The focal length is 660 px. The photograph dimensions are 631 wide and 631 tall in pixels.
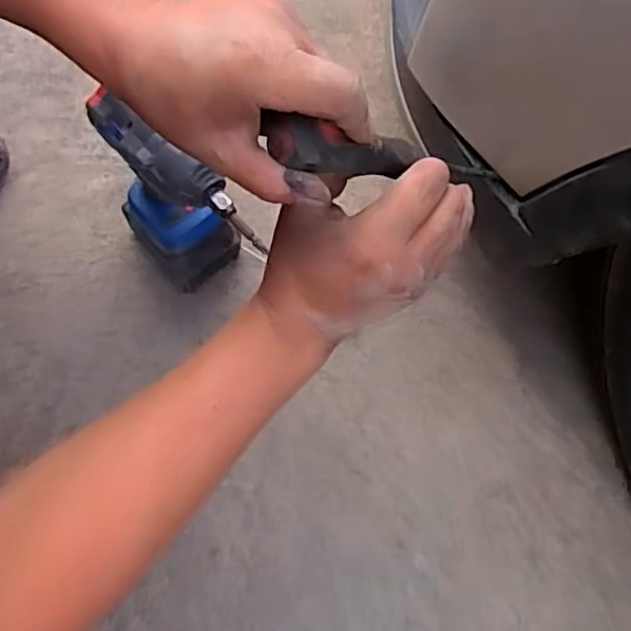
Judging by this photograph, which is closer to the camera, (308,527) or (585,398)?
(308,527)

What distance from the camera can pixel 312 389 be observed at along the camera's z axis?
75.1 centimetres

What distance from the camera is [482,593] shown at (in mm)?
731

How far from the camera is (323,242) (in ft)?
1.257

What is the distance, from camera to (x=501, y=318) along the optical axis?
81.8cm

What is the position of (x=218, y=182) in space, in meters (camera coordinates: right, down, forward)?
(-0.076, -0.105, 0.504)

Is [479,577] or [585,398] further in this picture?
[585,398]

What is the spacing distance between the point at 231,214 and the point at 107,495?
0.222 meters

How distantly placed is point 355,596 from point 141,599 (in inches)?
8.40

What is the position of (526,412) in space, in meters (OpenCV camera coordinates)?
(0.245, 0.109, 0.797)

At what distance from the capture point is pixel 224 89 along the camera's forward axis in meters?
0.300

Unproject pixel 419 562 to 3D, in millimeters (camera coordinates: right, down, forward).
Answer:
(107, 253, 731)

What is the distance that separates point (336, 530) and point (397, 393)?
0.161 metres

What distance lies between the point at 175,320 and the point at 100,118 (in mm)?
295

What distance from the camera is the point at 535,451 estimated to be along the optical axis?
0.783 metres

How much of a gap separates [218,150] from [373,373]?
0.484m

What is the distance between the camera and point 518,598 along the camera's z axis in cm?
73.6

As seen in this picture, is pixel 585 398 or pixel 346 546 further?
pixel 585 398

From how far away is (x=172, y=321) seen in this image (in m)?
0.750

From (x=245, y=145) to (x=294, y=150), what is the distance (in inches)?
1.01

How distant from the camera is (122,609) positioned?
26.64 inches
